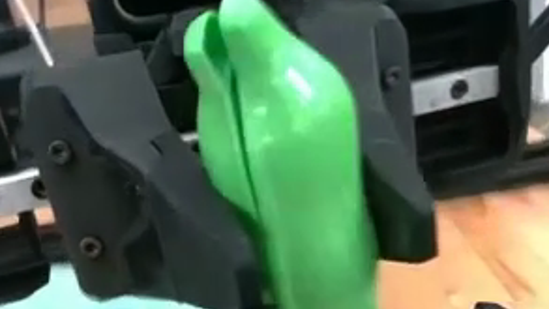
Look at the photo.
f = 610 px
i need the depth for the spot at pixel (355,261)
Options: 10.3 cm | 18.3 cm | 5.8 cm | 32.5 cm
10.3 cm
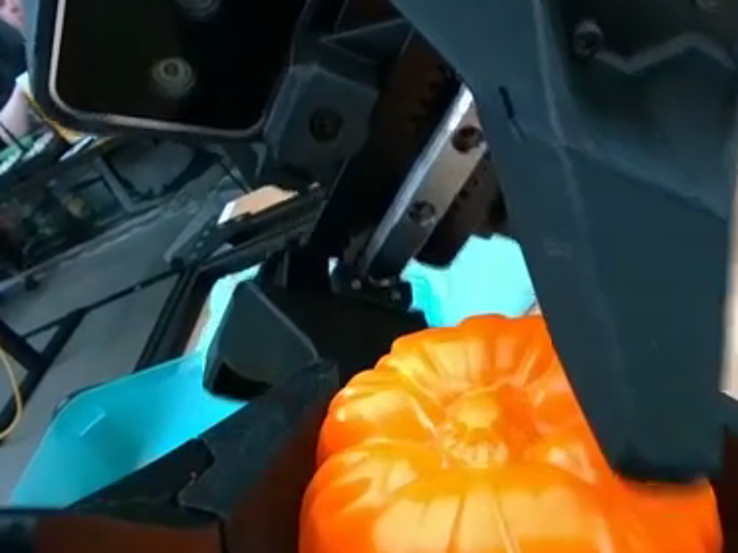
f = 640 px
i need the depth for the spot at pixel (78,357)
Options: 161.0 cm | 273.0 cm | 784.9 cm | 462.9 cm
273.0 cm
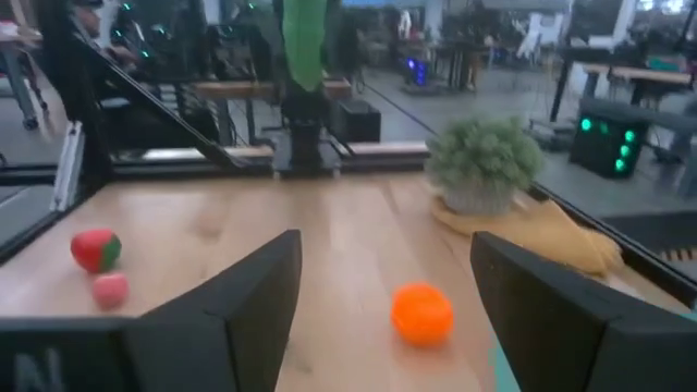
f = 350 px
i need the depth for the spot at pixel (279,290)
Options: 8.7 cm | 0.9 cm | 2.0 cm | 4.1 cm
8.7 cm
